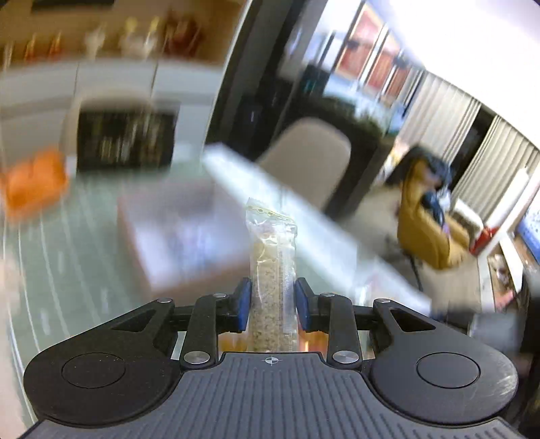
Would the surface at (89, 378) be farther from the viewpoint than the surface at (238, 226)? (Y/N)
Answer:
N
Tell me the distance from the viewpoint to the surface at (163, 153).
Answer:
approximately 0.538 m
How far off is the surface at (208, 243) from whoever took this picture?
Answer:
approximately 0.440 m
Measured from the camera, is the surface at (209, 37) farther than the surface at (336, 244)? (Y/N)
Answer:
Y
